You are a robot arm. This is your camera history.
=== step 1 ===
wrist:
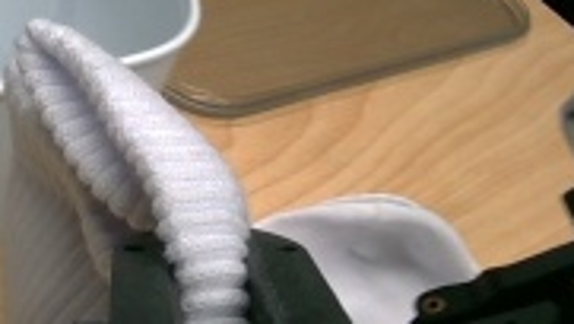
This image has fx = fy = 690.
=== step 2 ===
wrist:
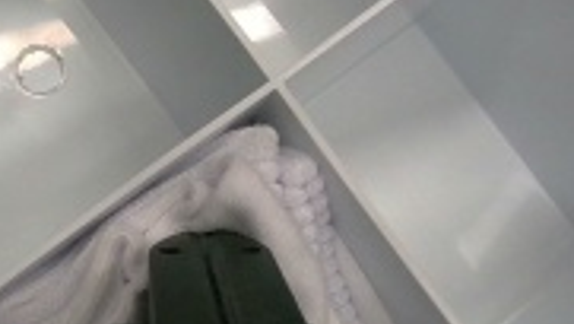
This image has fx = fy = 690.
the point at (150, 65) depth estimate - 225 millimetres.
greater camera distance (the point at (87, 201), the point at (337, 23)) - The point at (337, 23).
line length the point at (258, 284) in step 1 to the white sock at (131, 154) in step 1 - 35 millimetres.
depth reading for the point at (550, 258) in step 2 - 269 millimetres.
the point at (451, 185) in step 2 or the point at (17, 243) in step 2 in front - The point at (17, 243) in step 2.
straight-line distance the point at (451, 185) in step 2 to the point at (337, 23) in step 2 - 71 millimetres.
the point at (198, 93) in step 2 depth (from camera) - 210 millimetres.
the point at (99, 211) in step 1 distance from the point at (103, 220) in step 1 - 2 millimetres.
